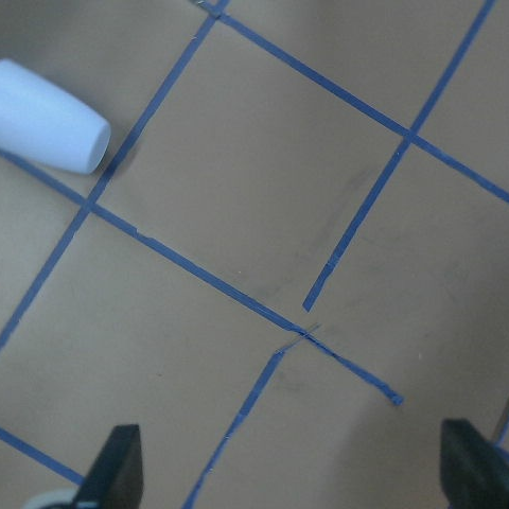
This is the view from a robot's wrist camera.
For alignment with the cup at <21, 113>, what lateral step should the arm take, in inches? left: 8.5
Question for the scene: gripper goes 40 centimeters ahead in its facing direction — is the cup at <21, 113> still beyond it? no
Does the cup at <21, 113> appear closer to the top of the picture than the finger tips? yes
